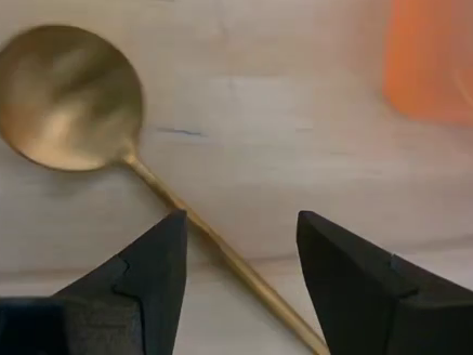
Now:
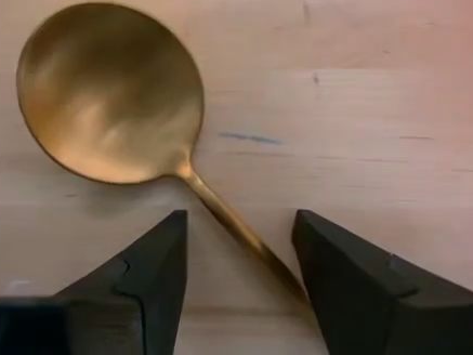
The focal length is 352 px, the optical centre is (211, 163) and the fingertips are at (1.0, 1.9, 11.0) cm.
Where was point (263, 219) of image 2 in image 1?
[193, 195]
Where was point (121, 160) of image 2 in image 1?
[77, 152]
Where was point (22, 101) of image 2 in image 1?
out of view
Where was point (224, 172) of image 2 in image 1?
[162, 159]
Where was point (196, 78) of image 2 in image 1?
[136, 84]
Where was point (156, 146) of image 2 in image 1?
[105, 140]
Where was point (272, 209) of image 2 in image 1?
[201, 187]
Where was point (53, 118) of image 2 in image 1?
[19, 120]
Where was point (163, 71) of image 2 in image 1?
[111, 80]
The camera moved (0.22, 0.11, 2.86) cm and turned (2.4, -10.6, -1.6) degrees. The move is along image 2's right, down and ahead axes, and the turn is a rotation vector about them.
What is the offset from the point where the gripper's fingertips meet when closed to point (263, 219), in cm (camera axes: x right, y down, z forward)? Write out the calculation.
Same point in image 1: (193, 195)
Lens distortion: small
Corrected for the turn = (193, 195) rotated by (-2.4, 10.6, 1.6) degrees = (257, 211)
Disparity in y = 211 − 219 = -8 px, too small to triangulate
Depth ≈ 10.7 cm
Right of the camera = (x − centre x) × depth / focal length = (263 − 211) × 10.7 / 352 = 1.6 cm
Down from the camera = (y − centre y) × depth / focal length = (219 − 163) × 10.7 / 352 = 1.7 cm
From the fingertips = (right, down, depth) − fingertips = (1.6, 1.7, 10.7) − (1.0, 1.9, 11.0) = (0.6, -0.2, -0.3) cm
Between the fingers? yes
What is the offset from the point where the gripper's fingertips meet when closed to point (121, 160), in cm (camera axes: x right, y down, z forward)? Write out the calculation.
Same point in image 1: (77, 152)
Lens distortion: small
Corrected for the turn = (77, 152) rotated by (-2.4, 10.6, 1.6) degrees = (148, 164)
Disparity in x = 148 − 121 = 27 px
Pixels from centre = 148 − 211 = -63 px
Depth = (focal length × move right − pixels from centre × move ahead) / disparity = (352 × 0.22 − (-63) × 2.86) / 27 = (77.44 − (-180.18)) / 27 = 257.62 / 27 = 9.5 cm
Right of the camera = (x − centre x) × depth / focal length = (121 − 211) × 9.5 / 352 = -2.4 cm
Down from the camera = (y − centre y) × depth / focal length = (160 − 163) × 9.5 / 352 = -0.1 cm
From the fingertips = (right, down, depth) − fingertips = (-2.4, -0.1, 9.5) − (1.0, 1.9, 11.0) = (-3.4, -2.0, -1.5) cm
Between the fingers? no
